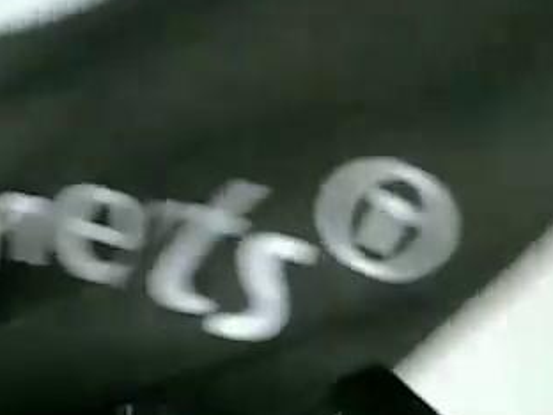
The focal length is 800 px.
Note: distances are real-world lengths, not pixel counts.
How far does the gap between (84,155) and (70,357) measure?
29 mm

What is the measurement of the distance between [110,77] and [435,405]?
0.240 feet

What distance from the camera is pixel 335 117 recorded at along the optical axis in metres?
0.11

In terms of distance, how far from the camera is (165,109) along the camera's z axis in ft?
0.35

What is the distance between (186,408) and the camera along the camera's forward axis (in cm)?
12.2

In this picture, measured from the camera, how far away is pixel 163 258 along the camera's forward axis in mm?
112

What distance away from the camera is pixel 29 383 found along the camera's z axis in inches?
4.41

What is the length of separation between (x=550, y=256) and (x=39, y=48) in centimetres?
7.9

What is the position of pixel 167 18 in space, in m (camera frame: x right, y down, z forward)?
(-0.014, -0.024, 0.105)

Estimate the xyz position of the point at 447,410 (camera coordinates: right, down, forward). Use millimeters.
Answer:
(27, 33, 133)

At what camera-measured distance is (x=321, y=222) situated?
115 mm

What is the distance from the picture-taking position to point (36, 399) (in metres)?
0.11

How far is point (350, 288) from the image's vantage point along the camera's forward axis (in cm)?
11.7

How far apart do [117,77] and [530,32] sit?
54mm

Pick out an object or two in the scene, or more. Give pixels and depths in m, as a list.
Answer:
- printed fabric (337,57): 0.109 m
